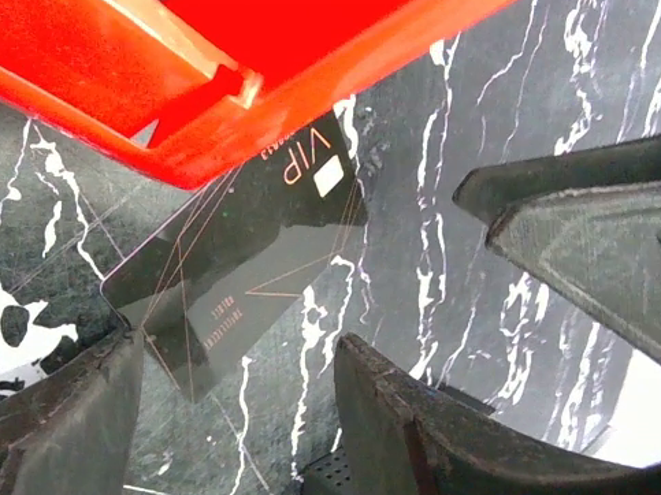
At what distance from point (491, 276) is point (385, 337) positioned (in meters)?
0.08

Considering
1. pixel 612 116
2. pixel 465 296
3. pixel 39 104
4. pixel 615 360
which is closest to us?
pixel 39 104

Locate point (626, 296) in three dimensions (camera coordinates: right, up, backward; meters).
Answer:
(0.071, -0.012, -0.153)

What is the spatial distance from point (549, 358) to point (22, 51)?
373 mm

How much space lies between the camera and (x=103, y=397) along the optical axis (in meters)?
0.10

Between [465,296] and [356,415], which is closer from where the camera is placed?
[356,415]

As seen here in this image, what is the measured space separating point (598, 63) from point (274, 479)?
0.805ft

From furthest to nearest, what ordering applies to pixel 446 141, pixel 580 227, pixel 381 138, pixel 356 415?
pixel 446 141
pixel 381 138
pixel 580 227
pixel 356 415

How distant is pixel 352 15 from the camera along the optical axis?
84 mm

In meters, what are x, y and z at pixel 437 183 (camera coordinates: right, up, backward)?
(0.039, 0.024, -0.230)

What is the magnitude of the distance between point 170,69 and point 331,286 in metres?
0.12

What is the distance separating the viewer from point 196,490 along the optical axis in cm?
17.9

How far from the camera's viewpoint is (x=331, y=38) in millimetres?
86

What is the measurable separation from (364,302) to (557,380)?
0.25 meters

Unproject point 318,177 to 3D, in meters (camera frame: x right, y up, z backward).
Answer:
(-0.004, 0.021, -0.180)

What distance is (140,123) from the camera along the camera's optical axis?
0.308 feet

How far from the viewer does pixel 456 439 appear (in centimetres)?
8.2

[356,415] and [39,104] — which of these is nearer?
[39,104]

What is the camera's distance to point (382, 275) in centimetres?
22.1

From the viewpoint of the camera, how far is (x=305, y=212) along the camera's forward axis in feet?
0.59

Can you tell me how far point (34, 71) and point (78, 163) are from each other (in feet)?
0.15

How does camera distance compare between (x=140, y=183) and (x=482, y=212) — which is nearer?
(x=140, y=183)

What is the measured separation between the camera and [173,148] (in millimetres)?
95
